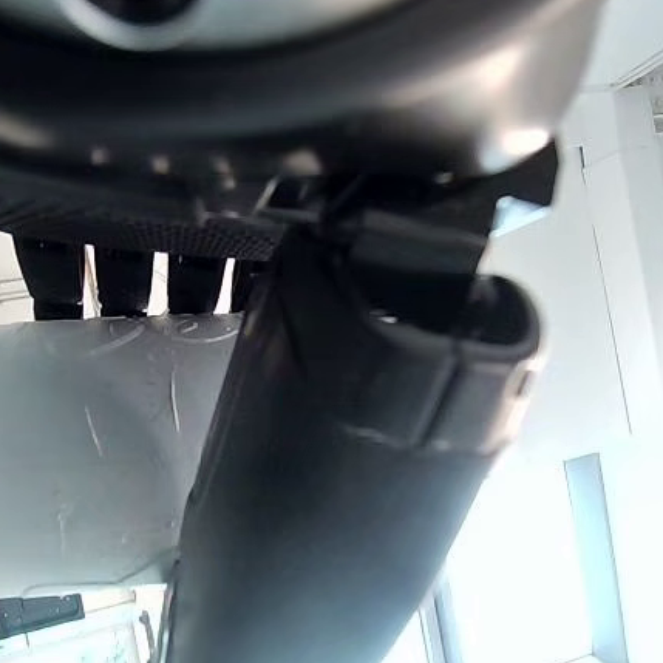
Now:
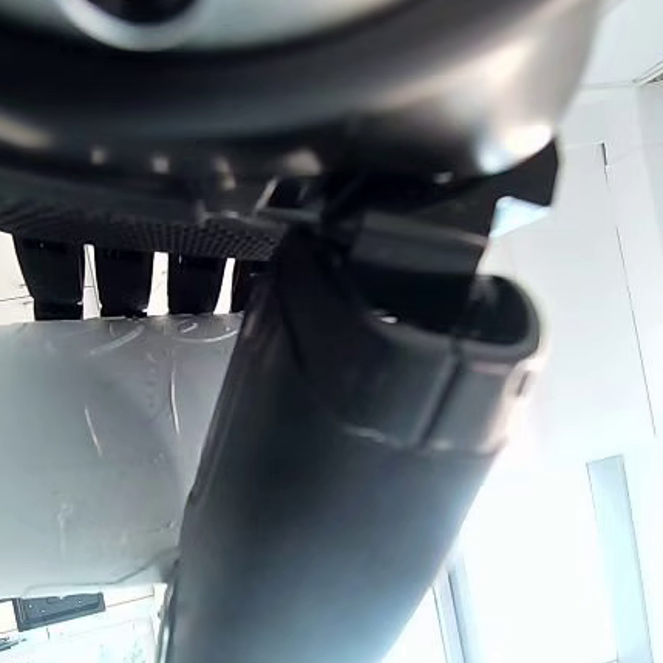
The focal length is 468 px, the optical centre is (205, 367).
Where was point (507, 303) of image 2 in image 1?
on the gripper
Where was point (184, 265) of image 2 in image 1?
on the gripper
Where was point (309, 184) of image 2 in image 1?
on the gripper
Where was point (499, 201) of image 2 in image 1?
on the gripper
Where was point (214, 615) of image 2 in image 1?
on the gripper
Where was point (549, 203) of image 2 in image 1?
on the gripper
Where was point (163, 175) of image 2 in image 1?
on the gripper
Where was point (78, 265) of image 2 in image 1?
on the gripper
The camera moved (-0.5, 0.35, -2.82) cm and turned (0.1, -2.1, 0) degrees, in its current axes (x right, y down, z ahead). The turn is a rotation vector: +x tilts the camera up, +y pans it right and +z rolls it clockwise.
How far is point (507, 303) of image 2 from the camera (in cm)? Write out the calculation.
In image 1: it moves with the camera, so can't triangulate
Depth by eye ≈ 6.0 cm
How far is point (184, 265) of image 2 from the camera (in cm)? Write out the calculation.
In image 1: it moves with the camera, so can't triangulate
Depth by eye ≈ 11.4 cm
